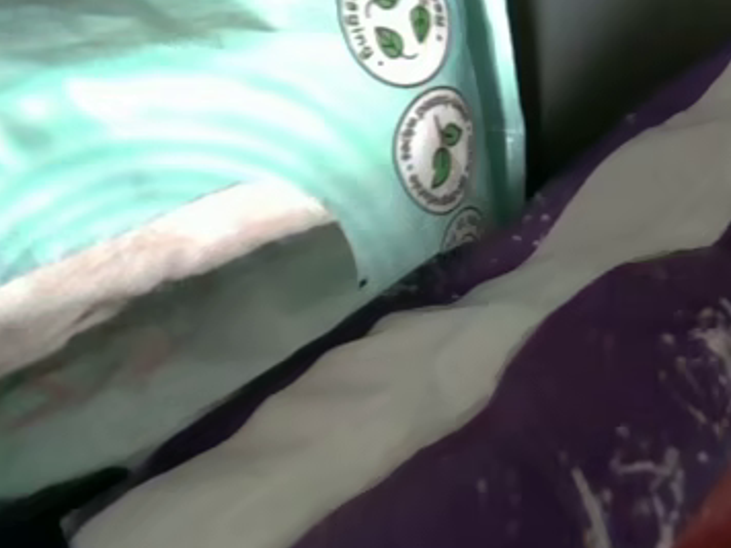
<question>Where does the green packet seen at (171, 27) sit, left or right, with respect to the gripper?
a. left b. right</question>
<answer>a</answer>
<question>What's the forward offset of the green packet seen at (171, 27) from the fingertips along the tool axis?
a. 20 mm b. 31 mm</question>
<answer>b</answer>
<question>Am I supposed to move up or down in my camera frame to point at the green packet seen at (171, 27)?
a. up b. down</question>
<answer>a</answer>
